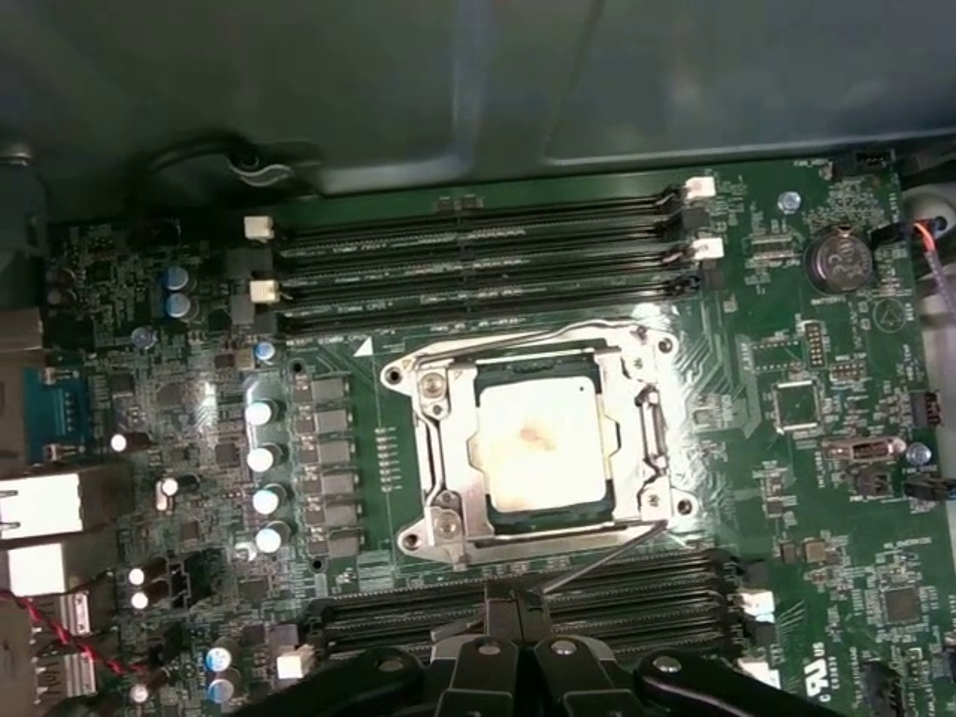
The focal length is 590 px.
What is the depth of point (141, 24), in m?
0.11
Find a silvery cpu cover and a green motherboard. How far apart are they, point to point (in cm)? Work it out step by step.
Silvery cpu cover: pixel (445, 450), depth ≈ 19.5 cm
Green motherboard: pixel (837, 495), depth ≈ 20.7 cm
Offset across the image ≈ 13.9 cm
Depth offset = 20.7 − 19.5 = 1.2 cm
Total distance = √(offset across the image² + depth offset²) = √(13.9² + 1.2²) = 14.0 cm
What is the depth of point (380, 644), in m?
0.19
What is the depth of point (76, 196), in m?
0.18
